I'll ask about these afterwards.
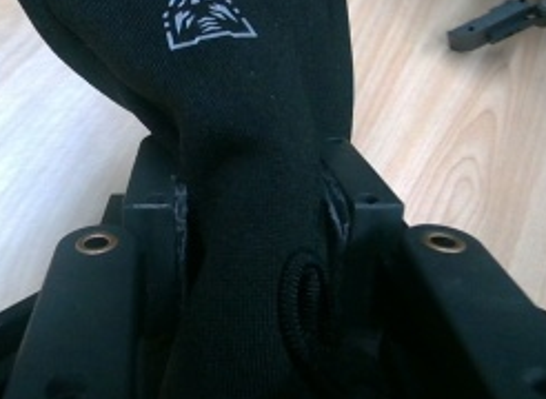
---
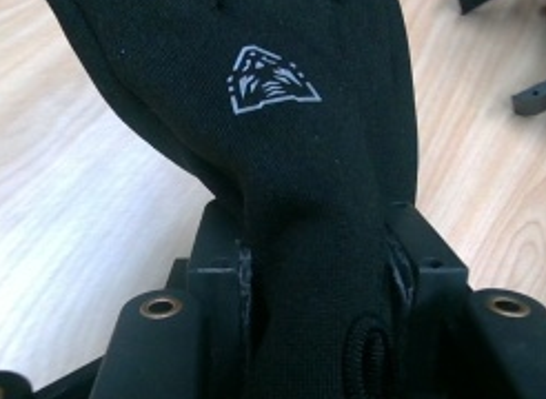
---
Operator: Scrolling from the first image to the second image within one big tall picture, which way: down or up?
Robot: up
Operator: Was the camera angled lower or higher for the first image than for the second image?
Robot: lower
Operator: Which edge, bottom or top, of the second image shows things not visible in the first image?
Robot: top
